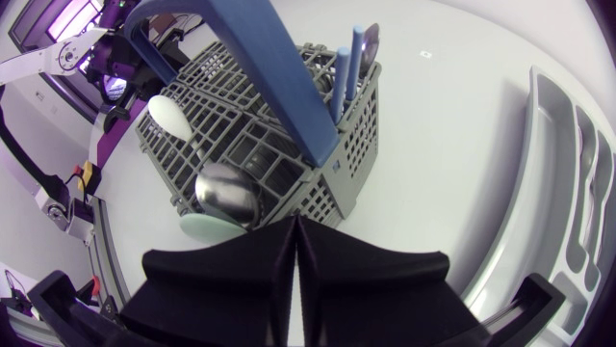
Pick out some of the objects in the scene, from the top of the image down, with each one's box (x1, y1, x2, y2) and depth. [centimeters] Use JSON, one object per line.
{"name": "metal spoon", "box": [360, 23, 380, 76], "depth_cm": 10.5}
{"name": "gray cutlery basket", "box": [137, 41, 381, 227], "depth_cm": 12.6}
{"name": "blue handled utensil", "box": [330, 47, 350, 124], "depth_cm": 6.7}
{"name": "metal spoon", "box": [147, 95, 205, 160], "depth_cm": 13.0}
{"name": "metal spoon", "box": [195, 163, 262, 229], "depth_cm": 8.2}
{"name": "white plastic spoon", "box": [180, 213, 246, 246], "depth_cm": 7.5}

